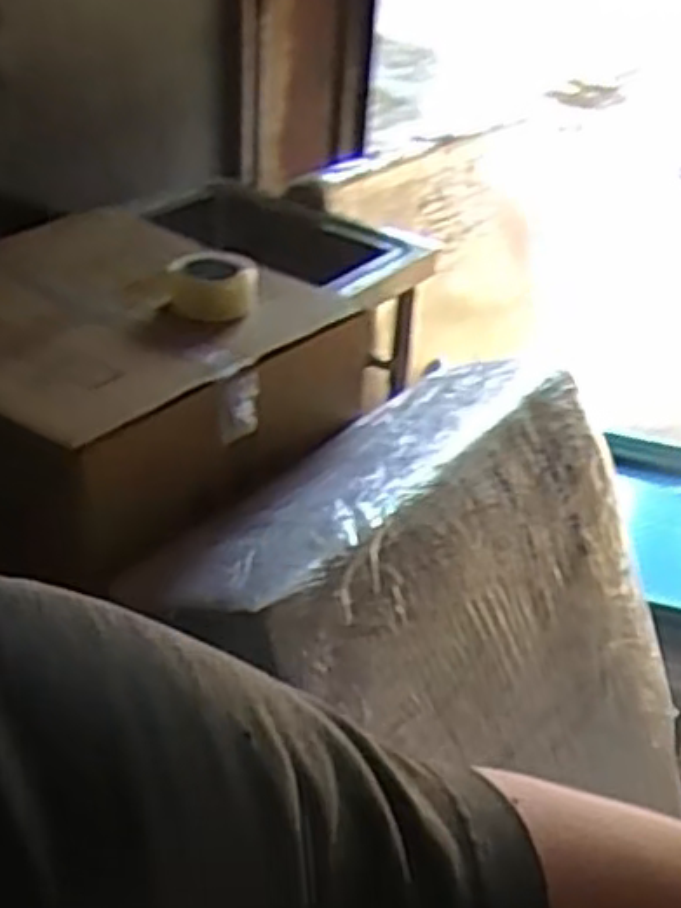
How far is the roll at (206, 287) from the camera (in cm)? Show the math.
Edges: (165, 287), (258, 287)
Real size ≈ 12.3 cm
Size in pixels = 258 − 165 = 93 px
Focal length ≈ 1060 px
Depth = focal length × real size ÷ size in pixels = 1060 × 12.3 ÷ 93 = 140.2 cm
